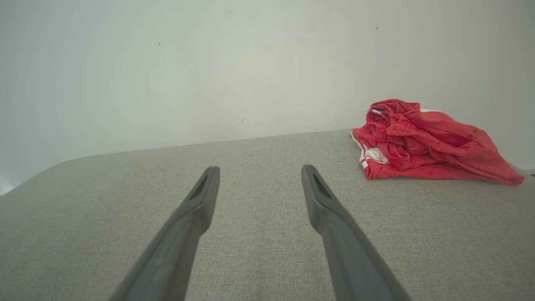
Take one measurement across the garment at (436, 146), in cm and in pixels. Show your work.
Actual size: about 9.4 cm
Edge pixels: (435, 179), (438, 111)
Size in the image = sqrt((438 - 435)^2 + (179 - 111)^2) = 68 px
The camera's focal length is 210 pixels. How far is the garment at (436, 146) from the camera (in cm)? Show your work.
Distance from the camera = focal length * actual size / size in the image = 210 * 9.4 / 68 = 29.0 cm
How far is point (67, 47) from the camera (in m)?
0.578
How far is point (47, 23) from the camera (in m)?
0.548
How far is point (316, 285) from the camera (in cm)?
18.7
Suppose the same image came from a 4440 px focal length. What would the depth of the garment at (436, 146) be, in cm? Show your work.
Distance from the camera = focal length * actual size / size in the image = 4440 * 9.4 / 68 = 613.8 cm
